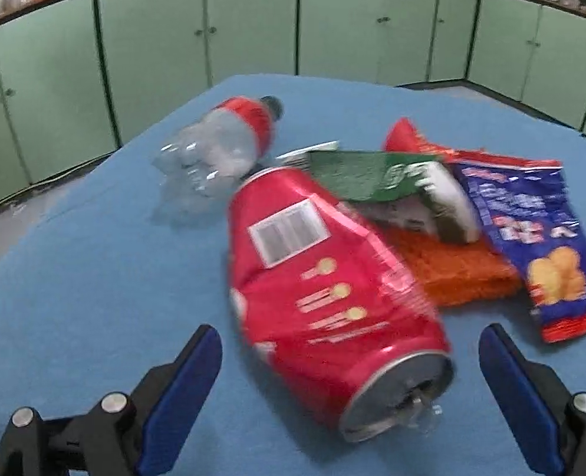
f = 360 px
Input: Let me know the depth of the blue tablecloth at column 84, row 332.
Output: Somewhere near 183 mm.
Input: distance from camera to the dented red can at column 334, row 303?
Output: Close to 117 mm.
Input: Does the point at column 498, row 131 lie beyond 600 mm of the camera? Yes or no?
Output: no
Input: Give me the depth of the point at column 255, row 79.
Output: Around 512 mm.
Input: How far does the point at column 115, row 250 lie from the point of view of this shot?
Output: Approximately 237 mm.
